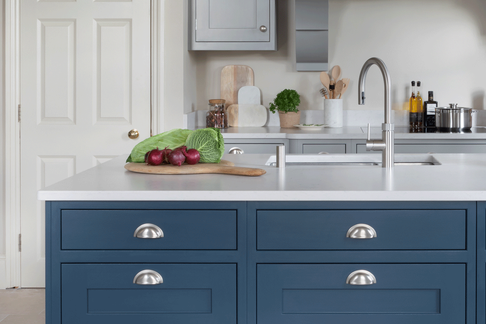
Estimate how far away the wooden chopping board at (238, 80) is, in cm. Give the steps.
Edge pixels: (236, 64), (236, 104)
Real span ≈ 25.2 cm
Apparent span = 104 − 64 = 40 px
Focal length ≈ 800 px
Depth = focal length × real span / apparent span = 800 × 25.2 / 40 = 504.0 cm
